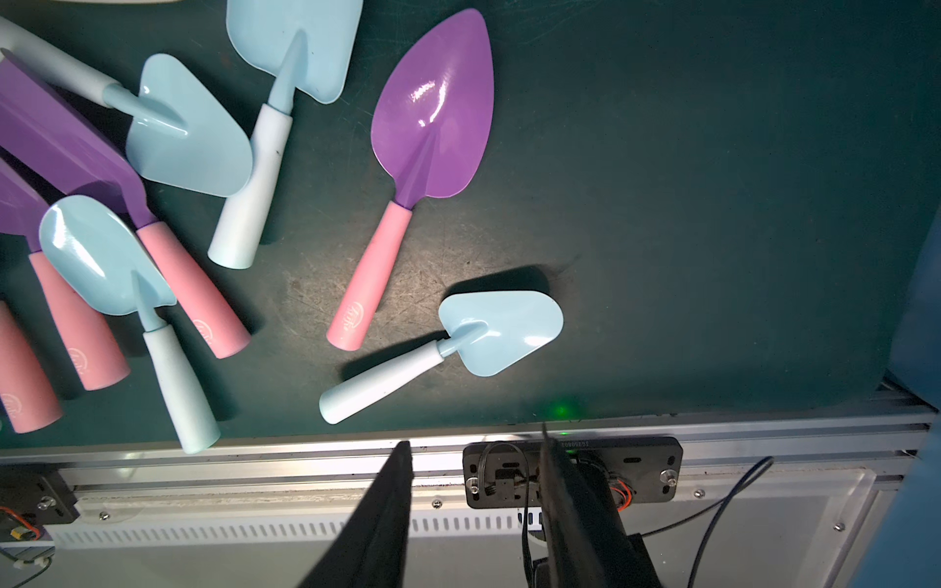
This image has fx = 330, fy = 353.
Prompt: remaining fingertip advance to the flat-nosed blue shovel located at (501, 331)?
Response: 147 millimeters

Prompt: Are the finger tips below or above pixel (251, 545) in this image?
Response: Above

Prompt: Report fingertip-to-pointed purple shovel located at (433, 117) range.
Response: 186 millimeters

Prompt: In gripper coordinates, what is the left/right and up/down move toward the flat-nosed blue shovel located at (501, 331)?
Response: Right by 22 millimeters, then down by 58 millimeters

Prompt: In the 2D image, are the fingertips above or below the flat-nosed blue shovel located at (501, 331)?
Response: Below

